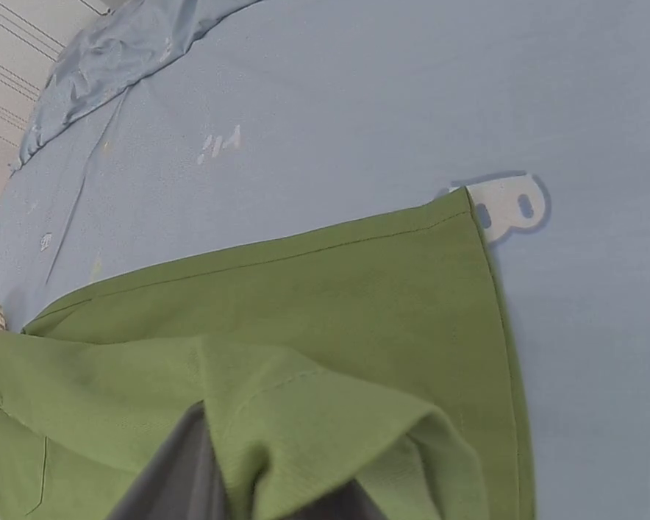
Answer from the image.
Query: Which is further off, the surface at 133,18 or the surface at 409,279?
Result: the surface at 133,18
Query: Please verify whether the lens is less than 10 centimetres from the surface at 543,123. Return a boolean.
Result: false
Query: I'm wondering how far the surface at 207,264 is from the surface at 333,26. No need to be exact. Spell it out.
Result: twenty-two centimetres
Query: Check if the surface at 207,264 is closer to camera than the surface at 198,13. Return a boolean.
Result: true
Query: The surface at 6,100 — depth? No need to be exact. Spell it out.
Result: one hundred thirty-eight centimetres
Query: Distance of the surface at 333,26 from camera < 70 centimetres? Return a boolean.
Result: true
